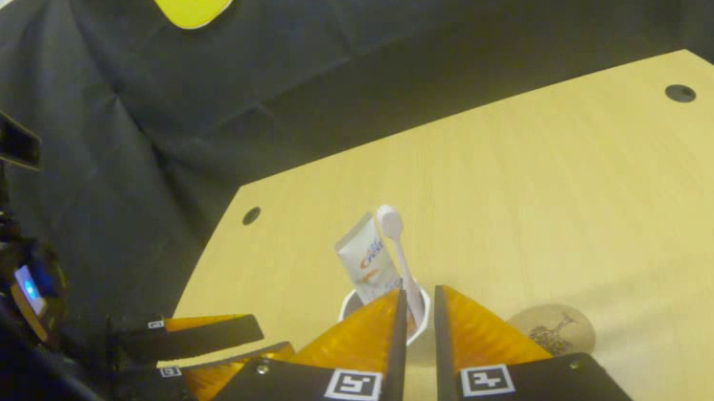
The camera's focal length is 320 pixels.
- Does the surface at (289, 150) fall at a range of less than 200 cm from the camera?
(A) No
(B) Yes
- (B)
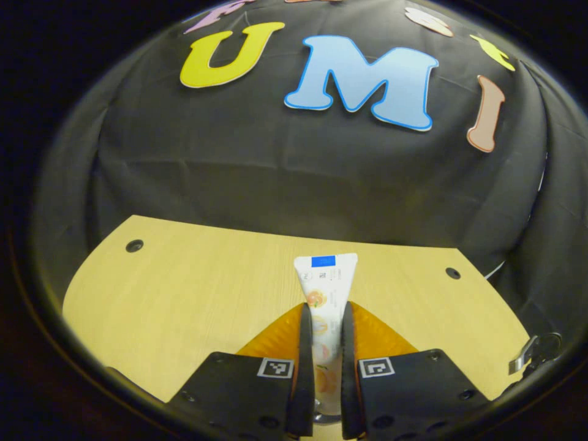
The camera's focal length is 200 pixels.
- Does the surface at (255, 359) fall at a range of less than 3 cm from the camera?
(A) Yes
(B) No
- (B)
